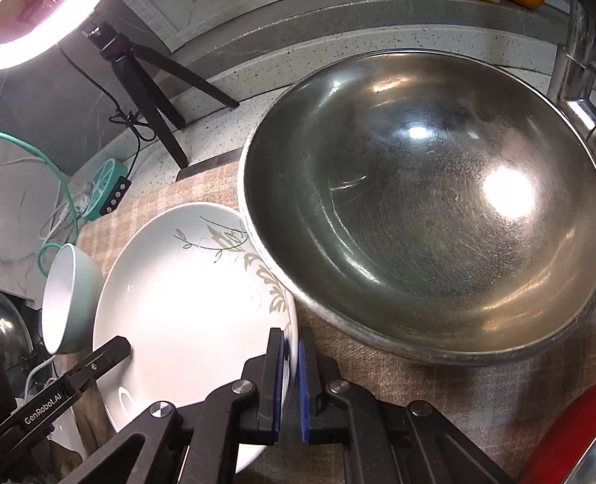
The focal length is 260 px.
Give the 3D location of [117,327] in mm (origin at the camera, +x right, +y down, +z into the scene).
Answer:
(-151, 68, 172)

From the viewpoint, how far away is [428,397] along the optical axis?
0.099 m

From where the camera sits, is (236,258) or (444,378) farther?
(236,258)

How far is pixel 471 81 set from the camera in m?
0.091

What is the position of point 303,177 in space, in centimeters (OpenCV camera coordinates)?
(0.3, -2.7, 10.7)

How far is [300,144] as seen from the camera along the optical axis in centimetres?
10.9

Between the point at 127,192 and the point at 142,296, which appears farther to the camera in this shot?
the point at 127,192

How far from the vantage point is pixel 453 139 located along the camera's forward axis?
0.109 m

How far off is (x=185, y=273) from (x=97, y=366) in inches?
3.94

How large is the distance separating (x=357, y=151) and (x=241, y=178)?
0.190 feet

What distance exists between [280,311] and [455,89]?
0.497 feet

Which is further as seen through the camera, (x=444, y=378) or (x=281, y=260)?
(x=444, y=378)

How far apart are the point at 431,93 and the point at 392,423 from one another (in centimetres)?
14.3

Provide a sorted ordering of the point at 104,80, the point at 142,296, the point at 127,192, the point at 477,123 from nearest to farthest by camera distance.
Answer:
the point at 477,123
the point at 142,296
the point at 104,80
the point at 127,192

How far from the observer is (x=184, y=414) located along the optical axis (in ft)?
0.203

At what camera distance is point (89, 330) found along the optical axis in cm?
16.8

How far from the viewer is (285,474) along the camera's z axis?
0.106 meters

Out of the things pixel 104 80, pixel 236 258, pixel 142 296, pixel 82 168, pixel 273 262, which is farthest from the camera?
pixel 82 168

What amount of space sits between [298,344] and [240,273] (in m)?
0.067

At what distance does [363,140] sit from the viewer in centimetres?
11.6

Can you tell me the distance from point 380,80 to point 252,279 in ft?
0.431

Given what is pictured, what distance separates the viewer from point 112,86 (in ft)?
0.847

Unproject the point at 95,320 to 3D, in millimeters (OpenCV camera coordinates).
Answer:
(-169, 61, 164)
